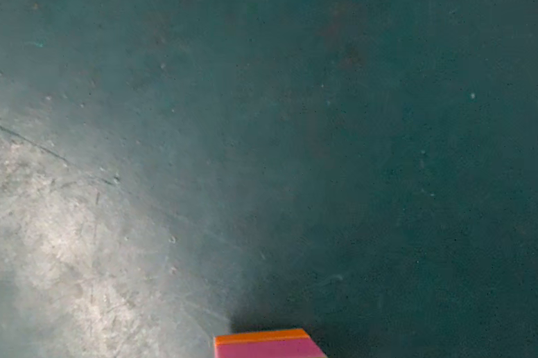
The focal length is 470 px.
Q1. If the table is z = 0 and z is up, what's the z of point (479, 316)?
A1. approx. 0.0 cm

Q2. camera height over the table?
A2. approx. 17.0 cm

